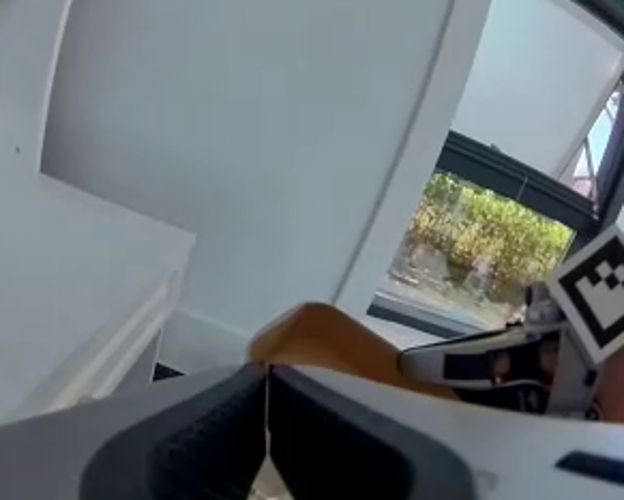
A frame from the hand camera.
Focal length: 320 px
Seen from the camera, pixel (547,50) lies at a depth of 1029 millimeters.
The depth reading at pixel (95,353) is 295 millimeters.
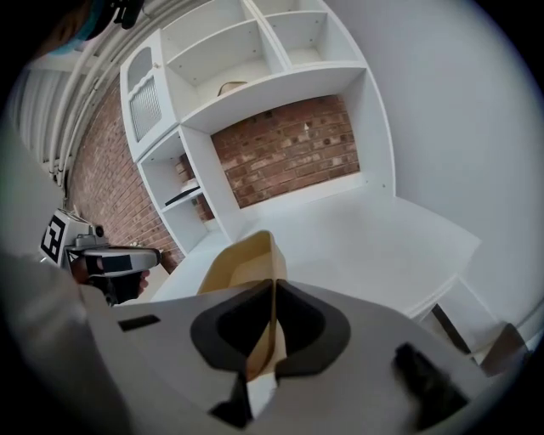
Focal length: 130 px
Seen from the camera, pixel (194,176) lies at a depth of 717 millimeters.
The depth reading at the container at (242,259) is 197 millimeters.
